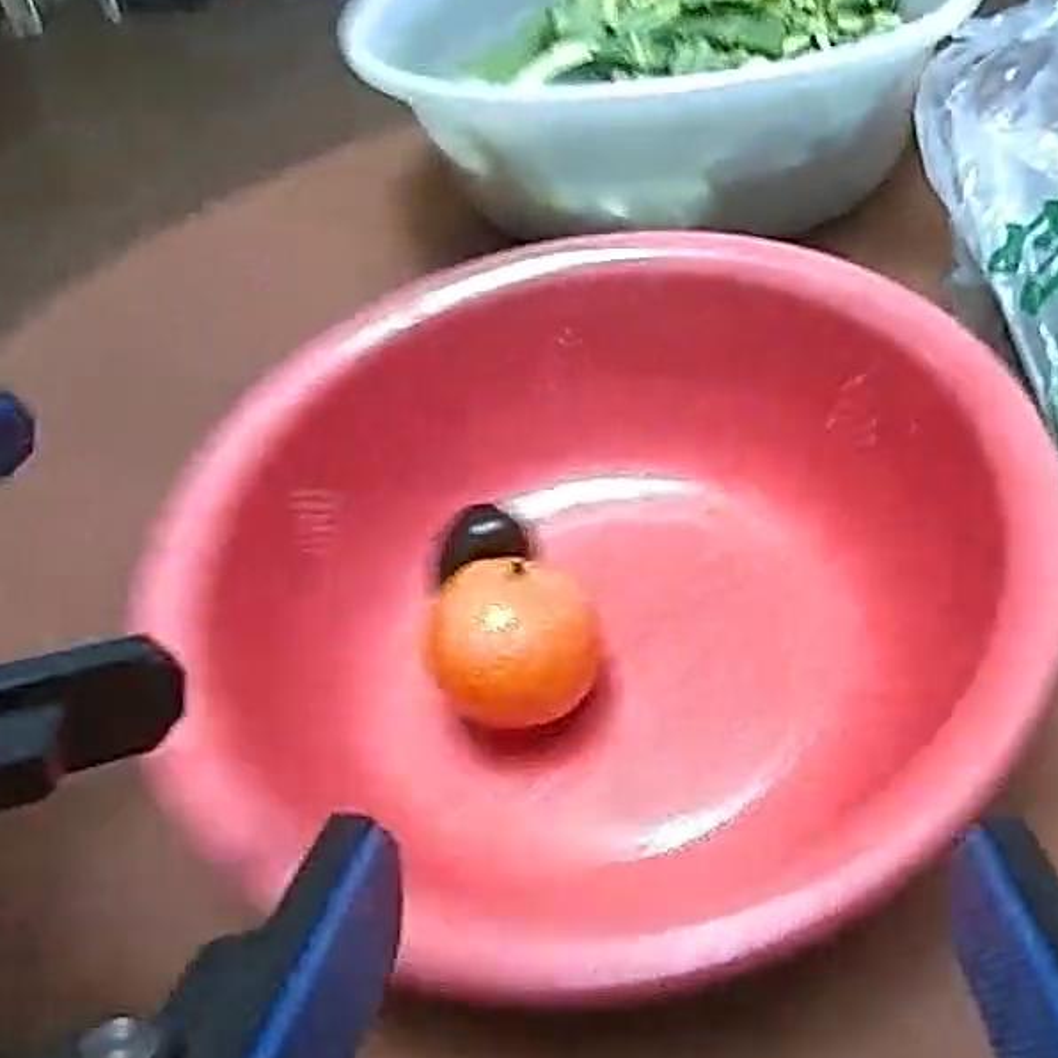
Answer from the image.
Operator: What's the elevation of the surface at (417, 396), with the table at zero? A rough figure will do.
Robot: 39 mm
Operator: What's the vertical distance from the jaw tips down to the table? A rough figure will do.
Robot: 93 mm
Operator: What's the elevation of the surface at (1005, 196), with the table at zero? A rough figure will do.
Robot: 63 mm
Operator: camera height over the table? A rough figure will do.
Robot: 215 mm
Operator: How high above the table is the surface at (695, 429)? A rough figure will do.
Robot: 15 mm
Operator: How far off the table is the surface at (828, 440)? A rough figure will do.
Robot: 22 mm
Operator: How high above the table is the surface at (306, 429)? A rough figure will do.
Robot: 50 mm
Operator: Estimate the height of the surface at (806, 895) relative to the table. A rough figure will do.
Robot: 59 mm
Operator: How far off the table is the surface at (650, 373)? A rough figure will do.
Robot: 27 mm
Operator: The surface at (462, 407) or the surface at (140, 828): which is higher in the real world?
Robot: the surface at (462, 407)
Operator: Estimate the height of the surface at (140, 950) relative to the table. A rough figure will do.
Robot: 0 mm
